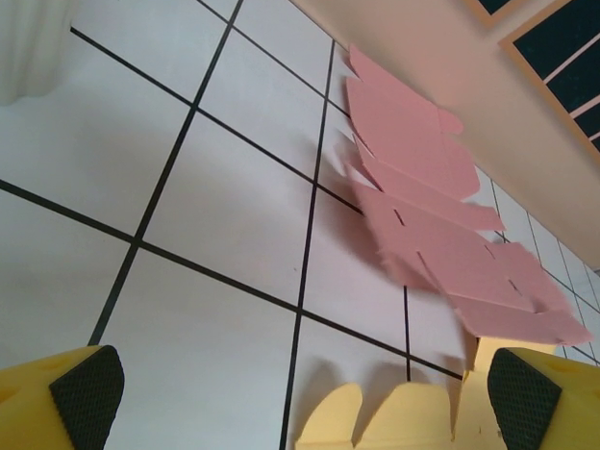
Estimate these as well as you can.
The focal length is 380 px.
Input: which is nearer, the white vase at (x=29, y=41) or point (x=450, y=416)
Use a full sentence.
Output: Of the white vase at (x=29, y=41) and point (x=450, y=416), the camera is closer to the white vase at (x=29, y=41).
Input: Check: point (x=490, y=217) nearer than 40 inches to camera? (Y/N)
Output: Y
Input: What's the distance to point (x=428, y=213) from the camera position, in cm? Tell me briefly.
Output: The range from the camera to point (x=428, y=213) is 36.3 centimetres.
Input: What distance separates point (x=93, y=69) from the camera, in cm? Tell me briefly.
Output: From the lens, point (x=93, y=69) is about 20.2 centimetres away.
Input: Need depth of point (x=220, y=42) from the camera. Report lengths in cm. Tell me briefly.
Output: The camera is separated from point (x=220, y=42) by 27.8 centimetres.
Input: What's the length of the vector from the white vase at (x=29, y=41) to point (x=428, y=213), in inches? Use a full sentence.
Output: Going straight from the white vase at (x=29, y=41) to point (x=428, y=213) covers 12.6 inches.
